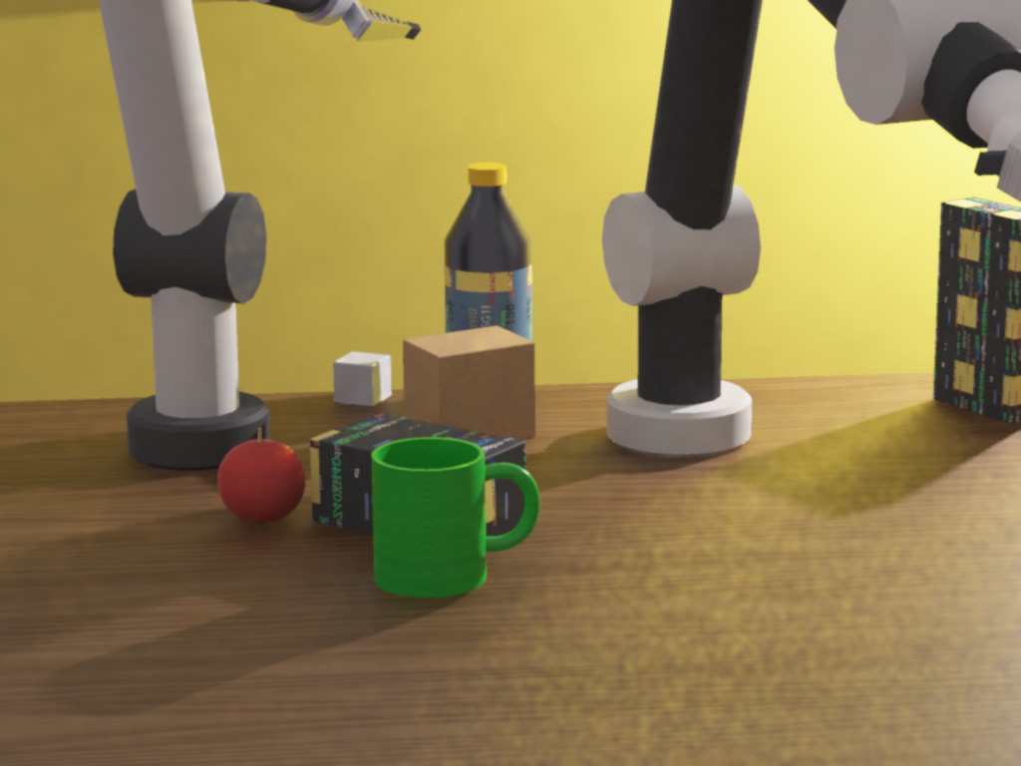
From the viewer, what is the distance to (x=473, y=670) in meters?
1.507

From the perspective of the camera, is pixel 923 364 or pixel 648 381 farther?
pixel 923 364

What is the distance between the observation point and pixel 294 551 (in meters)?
1.712

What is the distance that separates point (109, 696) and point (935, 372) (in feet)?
2.719

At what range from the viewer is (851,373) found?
2496 millimetres

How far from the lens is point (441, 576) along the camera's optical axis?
1.622 meters

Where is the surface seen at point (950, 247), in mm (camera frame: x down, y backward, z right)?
(-106, -2006, 345)

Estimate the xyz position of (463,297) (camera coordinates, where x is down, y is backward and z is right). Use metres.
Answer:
(-0.067, -1.998, -0.037)

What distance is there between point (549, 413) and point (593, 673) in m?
0.541

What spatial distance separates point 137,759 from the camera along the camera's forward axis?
4.553ft

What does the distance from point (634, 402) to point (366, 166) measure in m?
0.570

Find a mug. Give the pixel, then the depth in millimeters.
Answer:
(438, 516), 1611 millimeters

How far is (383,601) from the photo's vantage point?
5.309ft

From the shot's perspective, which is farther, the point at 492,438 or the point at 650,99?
the point at 650,99

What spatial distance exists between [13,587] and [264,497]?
18.7cm

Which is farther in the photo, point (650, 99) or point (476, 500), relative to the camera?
point (650, 99)

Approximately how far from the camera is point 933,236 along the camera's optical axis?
246.6 cm

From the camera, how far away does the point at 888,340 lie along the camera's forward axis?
2.490 m
